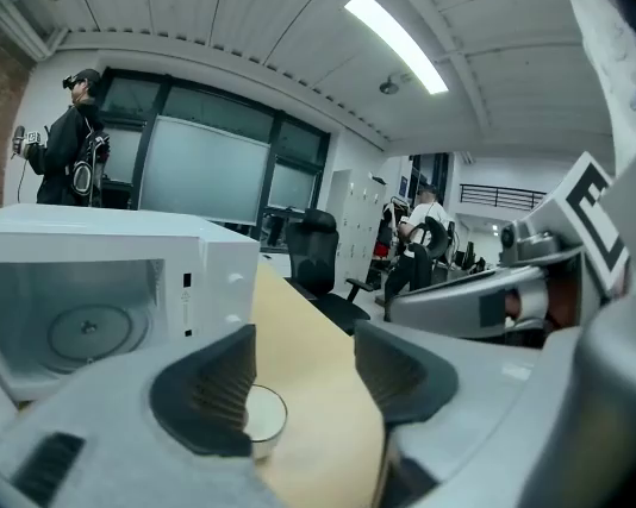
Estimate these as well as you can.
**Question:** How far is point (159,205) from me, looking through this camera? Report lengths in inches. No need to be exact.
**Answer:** 69 inches.

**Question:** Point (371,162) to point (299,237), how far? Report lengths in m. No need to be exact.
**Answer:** 2.76 meters.

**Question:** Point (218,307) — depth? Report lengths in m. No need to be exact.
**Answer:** 0.25 meters.

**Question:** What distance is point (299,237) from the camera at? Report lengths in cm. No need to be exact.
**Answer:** 132 centimeters.

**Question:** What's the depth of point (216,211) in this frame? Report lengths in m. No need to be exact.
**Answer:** 2.23 meters.

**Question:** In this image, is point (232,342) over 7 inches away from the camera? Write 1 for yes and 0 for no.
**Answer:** 0

